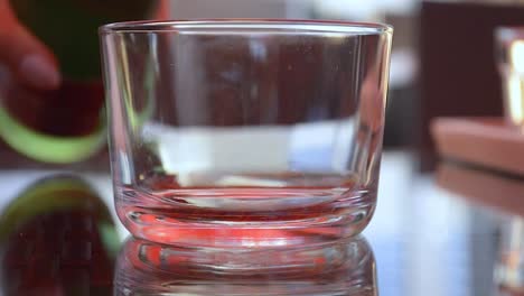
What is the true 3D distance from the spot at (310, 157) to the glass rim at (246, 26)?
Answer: 6.1 cm
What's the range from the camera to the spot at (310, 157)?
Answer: 38.9 cm
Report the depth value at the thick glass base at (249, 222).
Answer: 33.0 cm
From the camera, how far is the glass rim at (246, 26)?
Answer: 34.4 cm
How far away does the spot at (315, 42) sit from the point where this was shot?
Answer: 34.7 cm
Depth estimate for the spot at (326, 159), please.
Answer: 38.0 cm
